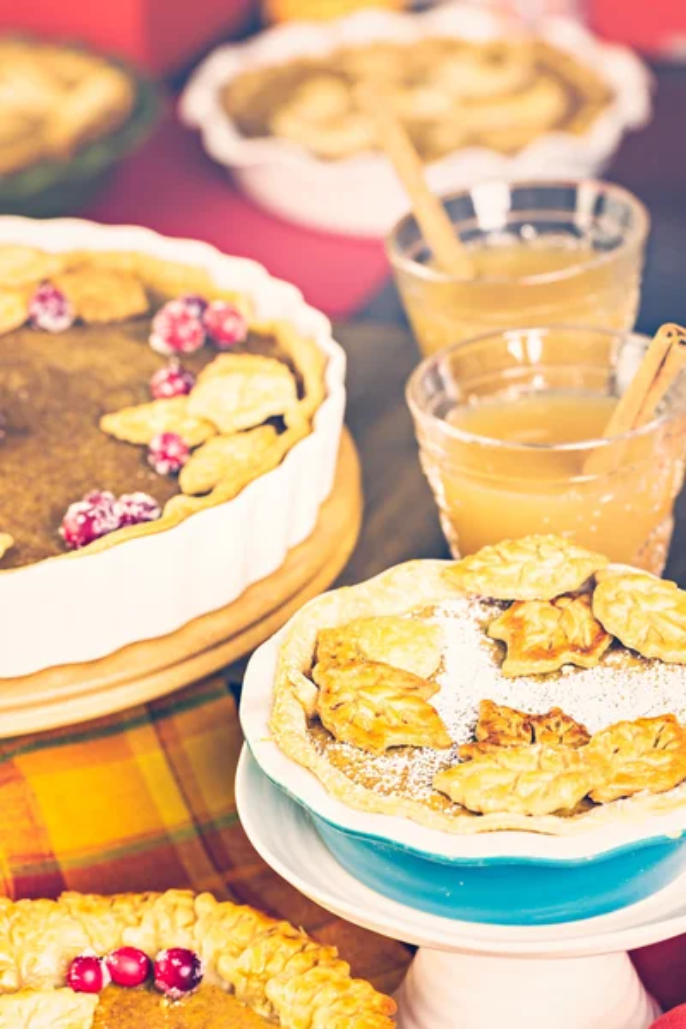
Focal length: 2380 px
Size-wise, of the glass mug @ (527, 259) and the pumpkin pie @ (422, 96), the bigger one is the pumpkin pie.
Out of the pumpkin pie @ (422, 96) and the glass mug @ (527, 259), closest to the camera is the glass mug.
